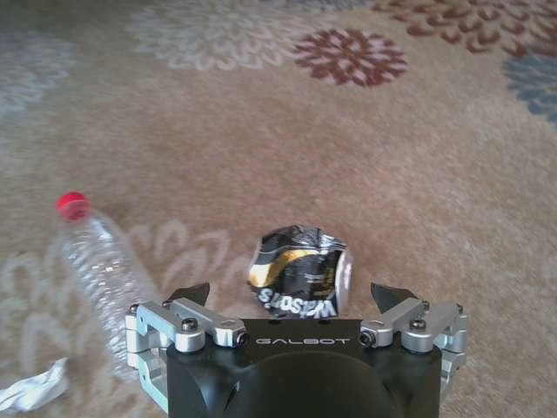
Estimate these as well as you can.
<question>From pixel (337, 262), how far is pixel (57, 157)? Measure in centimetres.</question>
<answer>Roughly 41.9 cm.</answer>
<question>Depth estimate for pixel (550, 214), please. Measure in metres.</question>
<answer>0.411 m, roughly.</answer>
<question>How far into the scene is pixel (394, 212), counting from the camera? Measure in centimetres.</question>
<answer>It's 41.5 cm away.</answer>
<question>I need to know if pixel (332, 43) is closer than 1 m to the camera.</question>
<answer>yes</answer>
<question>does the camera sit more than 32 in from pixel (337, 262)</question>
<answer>no</answer>
